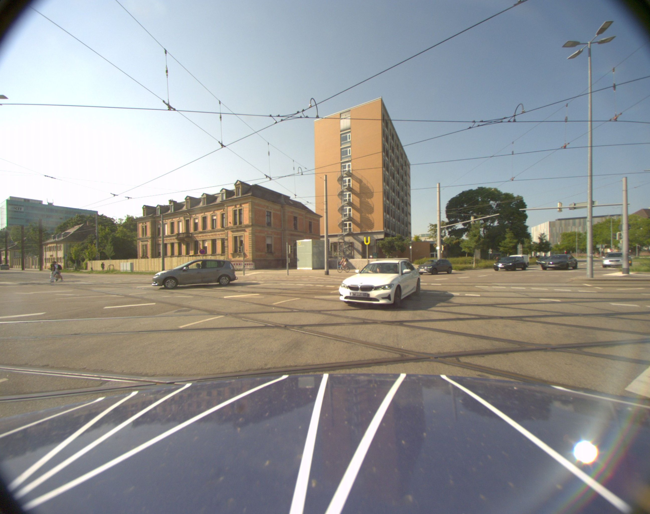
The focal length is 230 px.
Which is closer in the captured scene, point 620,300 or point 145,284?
point 620,300

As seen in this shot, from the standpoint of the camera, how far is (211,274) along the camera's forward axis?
1322 cm

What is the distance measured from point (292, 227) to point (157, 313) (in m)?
34.4

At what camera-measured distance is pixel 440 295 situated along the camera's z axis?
8.84 m

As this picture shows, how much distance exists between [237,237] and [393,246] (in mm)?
32829

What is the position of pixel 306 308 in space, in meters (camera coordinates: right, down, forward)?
(-0.67, 1.63, 7.64)

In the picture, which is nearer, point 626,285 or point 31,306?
point 31,306

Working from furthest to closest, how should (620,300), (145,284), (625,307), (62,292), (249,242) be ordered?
(249,242), (145,284), (62,292), (620,300), (625,307)

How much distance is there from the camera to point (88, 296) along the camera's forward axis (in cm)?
1089

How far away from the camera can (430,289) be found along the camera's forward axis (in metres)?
10.5

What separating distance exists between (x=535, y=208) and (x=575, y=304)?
19.7 metres

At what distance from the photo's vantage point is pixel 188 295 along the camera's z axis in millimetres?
10888

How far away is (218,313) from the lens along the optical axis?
7.08 meters

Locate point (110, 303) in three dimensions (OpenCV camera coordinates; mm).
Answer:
(-8516, 1735, 8996)

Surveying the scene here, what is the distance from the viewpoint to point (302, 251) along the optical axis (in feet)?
107

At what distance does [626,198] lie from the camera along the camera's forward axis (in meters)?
17.1

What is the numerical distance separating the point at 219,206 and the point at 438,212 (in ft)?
109

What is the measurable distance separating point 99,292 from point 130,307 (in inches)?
265

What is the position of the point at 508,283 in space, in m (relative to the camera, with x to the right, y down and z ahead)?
(9.78, 1.31, 12.22)

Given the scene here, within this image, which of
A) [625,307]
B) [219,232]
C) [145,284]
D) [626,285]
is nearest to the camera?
[625,307]

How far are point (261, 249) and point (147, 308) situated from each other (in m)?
27.5

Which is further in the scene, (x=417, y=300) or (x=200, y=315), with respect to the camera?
(x=417, y=300)

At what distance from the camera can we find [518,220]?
51.2 m
